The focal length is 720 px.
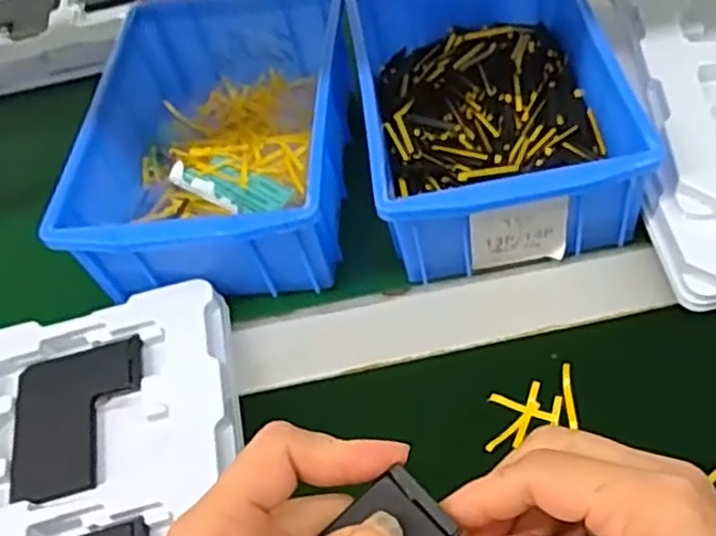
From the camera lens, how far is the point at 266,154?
1.452 ft

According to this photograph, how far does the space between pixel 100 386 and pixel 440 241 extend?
0.590 ft

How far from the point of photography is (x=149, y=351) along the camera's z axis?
0.374 m

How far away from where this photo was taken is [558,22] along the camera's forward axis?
1.571ft

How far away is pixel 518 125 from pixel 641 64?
0.247 ft

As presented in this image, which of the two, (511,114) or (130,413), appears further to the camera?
(511,114)

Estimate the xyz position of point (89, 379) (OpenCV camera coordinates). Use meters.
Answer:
(-0.129, 0.058, 0.371)

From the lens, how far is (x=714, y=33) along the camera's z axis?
1.365 ft

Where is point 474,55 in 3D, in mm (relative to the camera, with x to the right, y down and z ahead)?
(76, -130, 470)

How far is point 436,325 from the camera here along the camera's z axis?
364 mm

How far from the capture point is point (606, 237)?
369mm

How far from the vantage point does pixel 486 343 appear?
1.144ft

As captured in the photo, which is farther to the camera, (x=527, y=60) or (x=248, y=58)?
(x=248, y=58)

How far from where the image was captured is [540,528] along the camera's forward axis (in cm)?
23.8

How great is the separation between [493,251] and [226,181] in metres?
0.157

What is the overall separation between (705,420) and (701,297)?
58mm

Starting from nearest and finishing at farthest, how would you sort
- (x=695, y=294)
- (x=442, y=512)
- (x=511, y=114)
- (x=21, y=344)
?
(x=442, y=512) → (x=695, y=294) → (x=21, y=344) → (x=511, y=114)

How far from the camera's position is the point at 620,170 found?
0.329 metres

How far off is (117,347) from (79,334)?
0.074ft

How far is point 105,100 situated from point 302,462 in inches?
11.39

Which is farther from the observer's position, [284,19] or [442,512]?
[284,19]

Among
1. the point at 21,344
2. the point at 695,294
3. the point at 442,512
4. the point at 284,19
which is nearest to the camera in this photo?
the point at 442,512

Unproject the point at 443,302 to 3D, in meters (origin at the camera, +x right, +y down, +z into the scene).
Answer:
(0.046, 0.019, 0.375)
